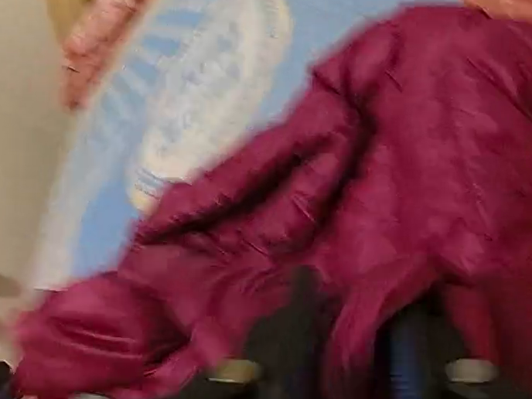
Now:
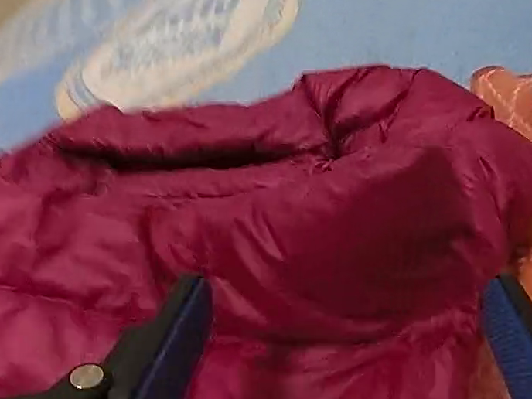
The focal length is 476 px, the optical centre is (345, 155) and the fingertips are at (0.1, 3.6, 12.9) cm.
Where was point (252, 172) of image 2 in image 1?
[302, 174]
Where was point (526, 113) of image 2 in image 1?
out of view
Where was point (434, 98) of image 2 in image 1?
[424, 27]
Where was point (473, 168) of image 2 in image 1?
[475, 76]
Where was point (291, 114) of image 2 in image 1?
[311, 106]
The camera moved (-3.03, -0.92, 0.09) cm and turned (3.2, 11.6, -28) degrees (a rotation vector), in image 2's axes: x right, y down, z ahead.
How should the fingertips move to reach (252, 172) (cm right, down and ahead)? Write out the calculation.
In image 1: (302, 174)
Lens distortion: small
Without the rotation = (302, 174) rotated by (-3.2, -11.6, 28) degrees = (195, 154)
Parallax in x = 195 − 252 = -57 px
Pixels from centre = 195 − 345 = -150 px
Depth = (focal length × move right − pixels from centre × move ahead) ÷ parallax = (476 × (-3.03) − (-150) × 0.09) ÷ (-57) = (-1442.28 − (-13.5)) ÷ (-57) = -1428.78 ÷ (-57) = 25.1 cm
Right of the camera = (x − centre x) × depth ÷ focal length = (252 − 345) × 25.1 ÷ 476 = -4.9 cm
Down from the camera = (y − centre y) × depth ÷ focal length = (172 − 155) × 25.1 ÷ 476 = 0.9 cm
Offset = (right, down, depth) − fingertips = (-4.9, 0.9, 25.1) − (0.1, 3.6, 12.9) = (-5.0, -2.7, 12.2) cm
Would closing now pinch that exact spot? no
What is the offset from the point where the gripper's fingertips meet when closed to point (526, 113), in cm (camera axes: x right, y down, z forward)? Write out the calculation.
In image 1: out of view, so can't triangulate
Depth ≈ 24.8 cm
Right of the camera ≈ 9.9 cm
Down from the camera ≈ -2.3 cm
Offset = (right, down, depth) − fingertips = (9.9, -2.3, 24.8) − (0.1, 3.6, 12.9) = (9.8, -5.9, 11.9) cm
Would closing now pinch that exact spot? no
